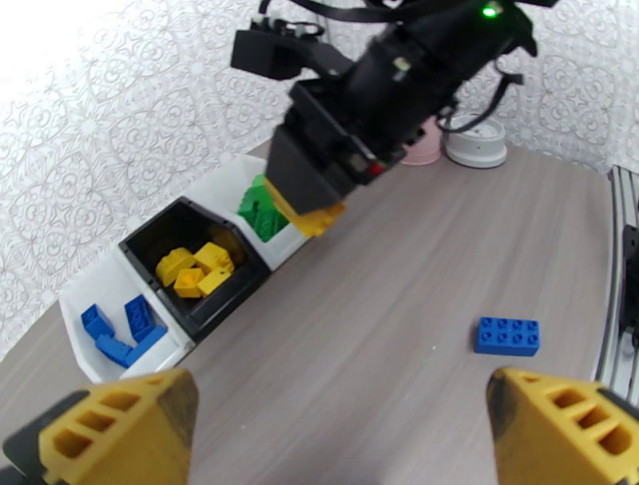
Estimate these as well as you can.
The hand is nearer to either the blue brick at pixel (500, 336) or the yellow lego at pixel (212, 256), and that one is the blue brick.
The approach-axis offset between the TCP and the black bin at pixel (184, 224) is 34.2cm.
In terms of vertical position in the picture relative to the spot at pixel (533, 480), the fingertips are further up.
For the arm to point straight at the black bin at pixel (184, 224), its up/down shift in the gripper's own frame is 11.0cm down.
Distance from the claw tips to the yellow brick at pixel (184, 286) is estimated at 34.3cm.
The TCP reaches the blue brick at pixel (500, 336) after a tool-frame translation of 15.1cm right, 12.3cm down and 13.5cm forward.
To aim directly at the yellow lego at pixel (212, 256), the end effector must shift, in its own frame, down.
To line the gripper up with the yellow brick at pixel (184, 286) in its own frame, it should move 18.5cm left and 14.8cm down.
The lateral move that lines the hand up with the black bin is 21.5cm left.
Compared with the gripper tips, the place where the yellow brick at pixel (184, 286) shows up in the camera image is higher.
